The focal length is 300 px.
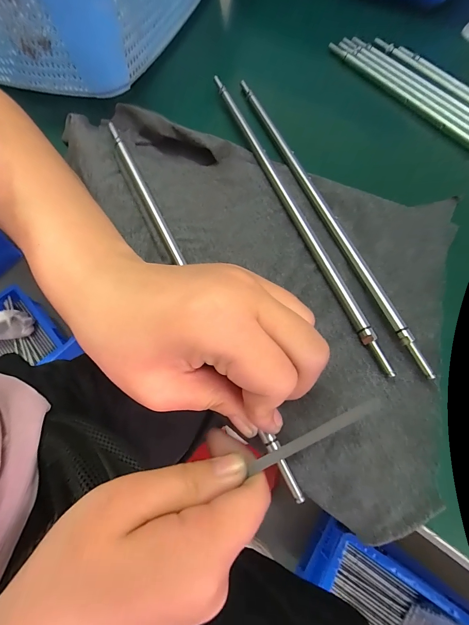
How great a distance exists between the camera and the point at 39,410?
0.898 ft

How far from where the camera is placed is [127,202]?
0.209 meters

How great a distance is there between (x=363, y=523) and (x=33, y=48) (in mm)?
382

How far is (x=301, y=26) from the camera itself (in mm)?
383

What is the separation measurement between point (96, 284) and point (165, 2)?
309 mm

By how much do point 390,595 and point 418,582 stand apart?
0.207 feet

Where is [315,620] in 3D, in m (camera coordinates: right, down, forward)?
(0.082, 0.311, 0.301)

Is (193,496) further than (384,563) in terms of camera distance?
No

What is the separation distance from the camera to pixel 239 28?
427mm

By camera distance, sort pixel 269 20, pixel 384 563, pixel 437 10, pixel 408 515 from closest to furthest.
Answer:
pixel 408 515 < pixel 437 10 < pixel 269 20 < pixel 384 563

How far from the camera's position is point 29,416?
0.868ft

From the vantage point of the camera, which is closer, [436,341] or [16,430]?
[436,341]

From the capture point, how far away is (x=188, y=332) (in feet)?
0.343

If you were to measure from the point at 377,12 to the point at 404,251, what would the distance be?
333 millimetres

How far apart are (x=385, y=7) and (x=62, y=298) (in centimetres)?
44.7

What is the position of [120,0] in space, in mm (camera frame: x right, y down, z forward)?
(-85, -233, 222)

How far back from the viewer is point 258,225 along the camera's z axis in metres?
0.201

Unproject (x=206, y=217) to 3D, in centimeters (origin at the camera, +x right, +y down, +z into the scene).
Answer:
(-1.9, -6.5, 20.4)

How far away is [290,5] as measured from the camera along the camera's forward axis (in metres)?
0.372

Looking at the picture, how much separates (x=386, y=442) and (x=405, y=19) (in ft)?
1.501

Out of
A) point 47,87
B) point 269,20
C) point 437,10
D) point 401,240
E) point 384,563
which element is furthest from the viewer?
point 384,563

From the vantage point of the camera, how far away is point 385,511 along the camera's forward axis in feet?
0.425
